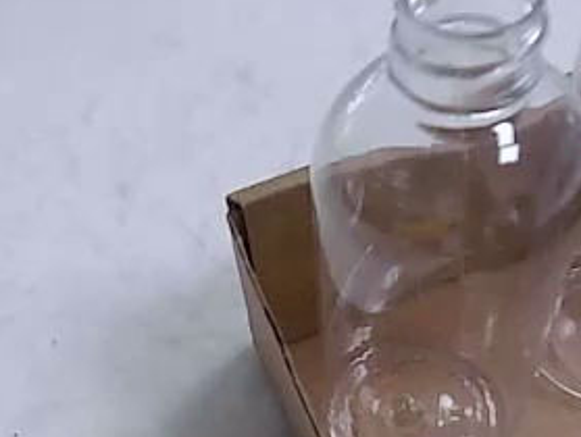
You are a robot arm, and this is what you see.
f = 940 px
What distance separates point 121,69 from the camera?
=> Close to 363 millimeters.
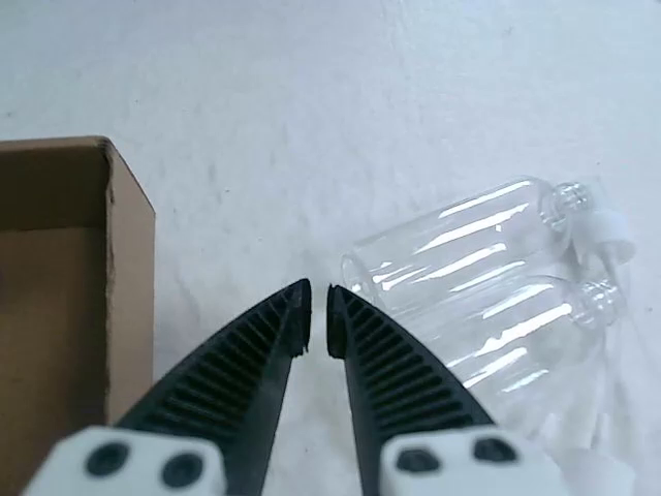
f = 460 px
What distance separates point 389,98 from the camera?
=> Close to 277 millimeters.
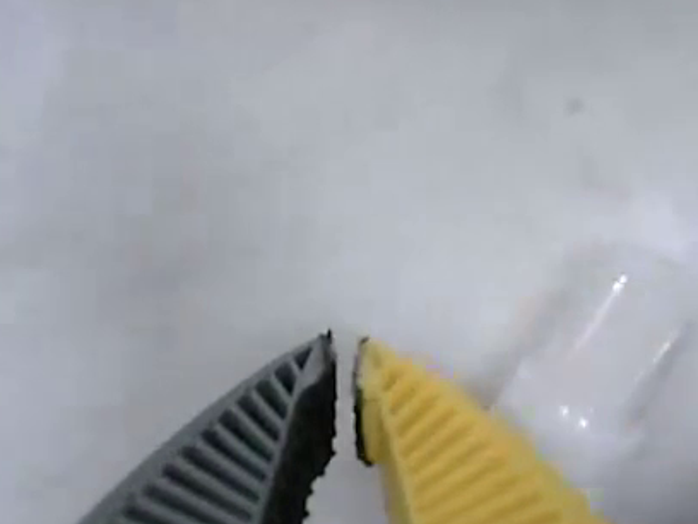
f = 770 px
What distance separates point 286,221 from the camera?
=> Close to 149 millimeters.
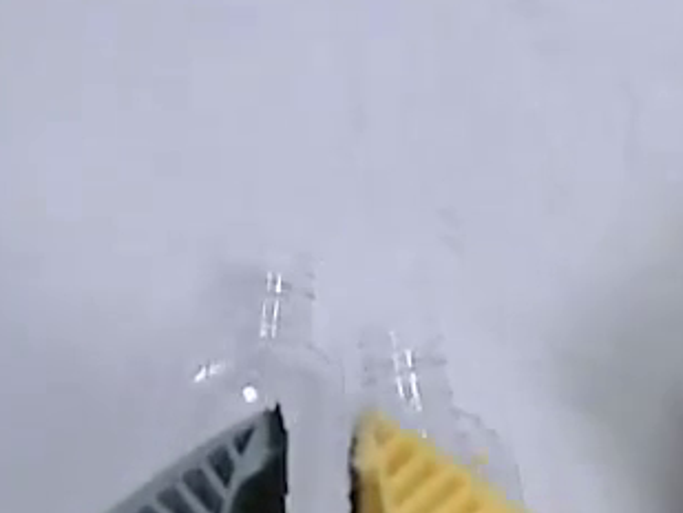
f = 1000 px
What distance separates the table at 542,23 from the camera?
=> Close to 238 millimeters.
